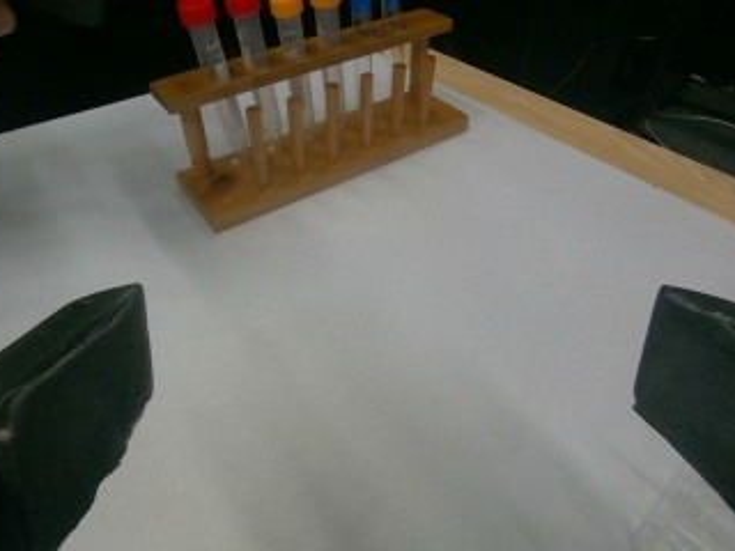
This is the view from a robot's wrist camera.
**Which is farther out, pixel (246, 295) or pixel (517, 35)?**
pixel (517, 35)

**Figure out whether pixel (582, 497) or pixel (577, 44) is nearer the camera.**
pixel (582, 497)

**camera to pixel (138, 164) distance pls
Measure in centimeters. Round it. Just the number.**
40

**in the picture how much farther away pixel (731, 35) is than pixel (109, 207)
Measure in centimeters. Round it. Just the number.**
142

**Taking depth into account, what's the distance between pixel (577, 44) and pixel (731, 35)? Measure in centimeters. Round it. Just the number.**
80

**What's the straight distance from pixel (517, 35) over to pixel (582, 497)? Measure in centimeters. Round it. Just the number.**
149

